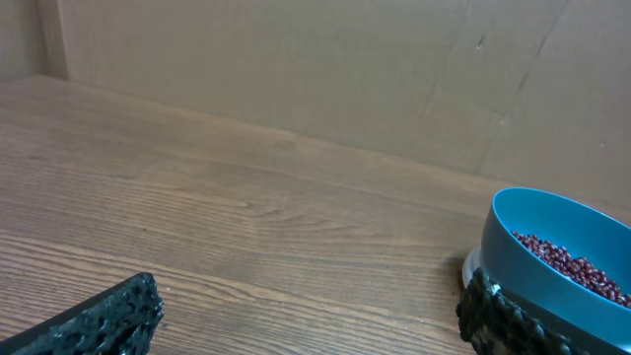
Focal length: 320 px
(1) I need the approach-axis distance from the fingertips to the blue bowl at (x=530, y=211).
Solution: 0.243 metres ahead.
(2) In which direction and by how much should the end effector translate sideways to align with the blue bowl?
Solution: Should be 0.248 metres to the right.
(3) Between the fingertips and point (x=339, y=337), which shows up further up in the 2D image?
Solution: The fingertips are further up in the 2D image.
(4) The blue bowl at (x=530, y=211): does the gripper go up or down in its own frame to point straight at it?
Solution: Shift down.
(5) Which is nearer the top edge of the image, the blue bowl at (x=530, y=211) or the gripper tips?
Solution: The blue bowl at (x=530, y=211) is closer to the top edge than the gripper tips.
